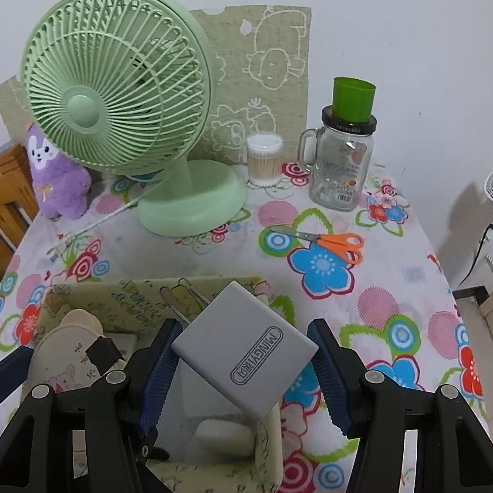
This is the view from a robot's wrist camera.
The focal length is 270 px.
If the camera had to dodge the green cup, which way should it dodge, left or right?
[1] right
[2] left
2
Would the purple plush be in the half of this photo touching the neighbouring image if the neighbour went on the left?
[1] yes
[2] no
1
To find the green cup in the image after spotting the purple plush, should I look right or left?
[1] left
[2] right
2
